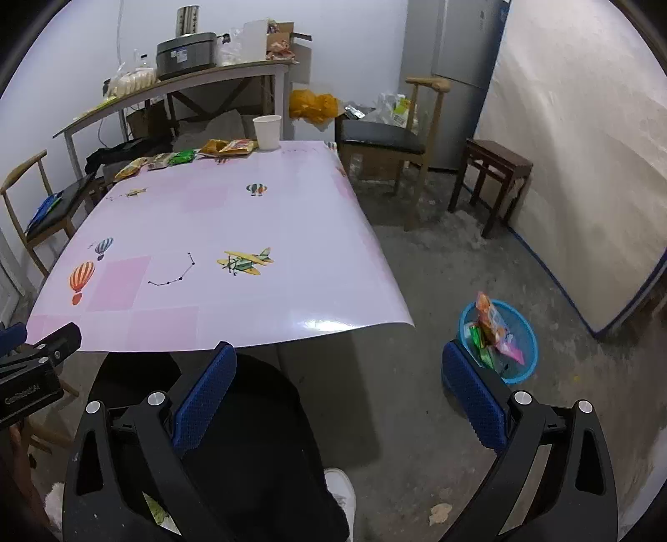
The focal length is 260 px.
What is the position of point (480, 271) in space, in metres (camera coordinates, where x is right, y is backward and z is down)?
(0.619, -1.006, -0.009)

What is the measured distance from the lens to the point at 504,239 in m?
1.210

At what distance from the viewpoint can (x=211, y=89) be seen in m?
1.289

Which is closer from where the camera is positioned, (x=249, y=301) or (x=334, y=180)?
(x=249, y=301)

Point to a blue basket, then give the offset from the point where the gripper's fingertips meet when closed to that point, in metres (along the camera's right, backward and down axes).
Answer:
[523, 334], offset (0.508, -0.431, 0.132)

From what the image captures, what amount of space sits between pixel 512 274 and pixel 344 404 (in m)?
0.968

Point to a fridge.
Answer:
[463, 63]

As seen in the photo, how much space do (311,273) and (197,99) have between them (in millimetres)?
1910

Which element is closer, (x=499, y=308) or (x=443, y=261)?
(x=499, y=308)

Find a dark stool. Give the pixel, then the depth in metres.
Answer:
(499,154), 0.948 metres

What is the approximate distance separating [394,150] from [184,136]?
1.065 m

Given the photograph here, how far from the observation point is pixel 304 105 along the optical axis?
1.461 metres

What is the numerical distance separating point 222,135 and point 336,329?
56.48 inches

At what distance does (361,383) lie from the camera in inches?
25.48

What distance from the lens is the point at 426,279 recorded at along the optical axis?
37.03 inches

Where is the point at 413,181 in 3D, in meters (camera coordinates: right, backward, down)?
(0.485, -1.555, -0.604)

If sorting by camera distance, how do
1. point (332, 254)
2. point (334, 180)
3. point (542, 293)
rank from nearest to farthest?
point (332, 254), point (334, 180), point (542, 293)

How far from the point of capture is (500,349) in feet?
1.692

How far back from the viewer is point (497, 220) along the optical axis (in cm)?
133.5

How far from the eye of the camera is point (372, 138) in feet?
2.977
